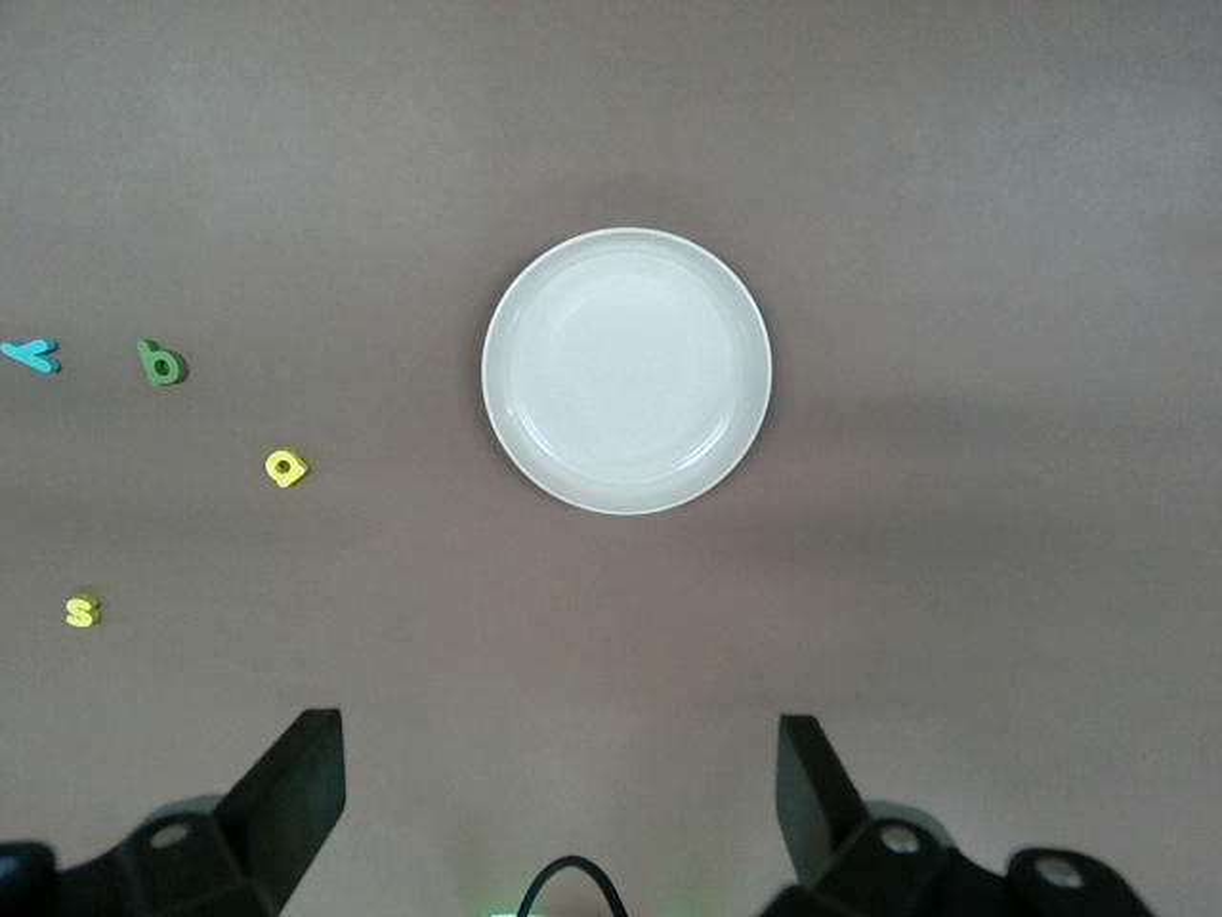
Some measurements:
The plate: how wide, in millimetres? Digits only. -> 197
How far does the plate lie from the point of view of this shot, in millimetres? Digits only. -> 518
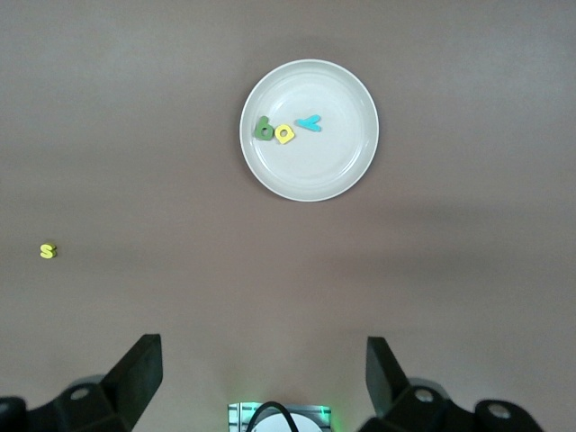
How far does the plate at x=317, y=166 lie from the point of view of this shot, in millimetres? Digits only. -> 528
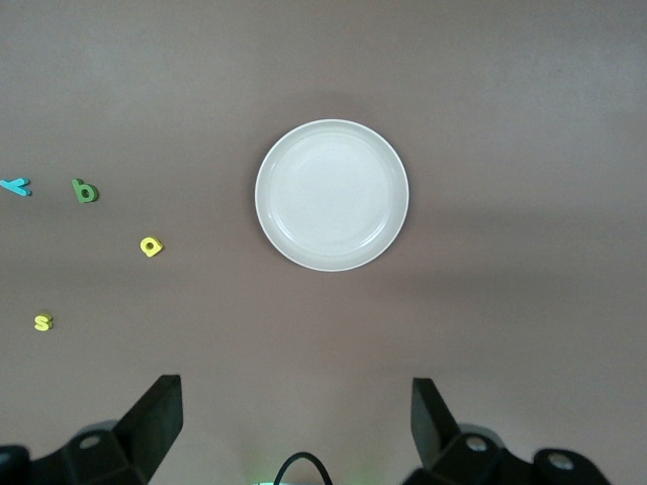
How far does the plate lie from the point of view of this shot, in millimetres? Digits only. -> 517
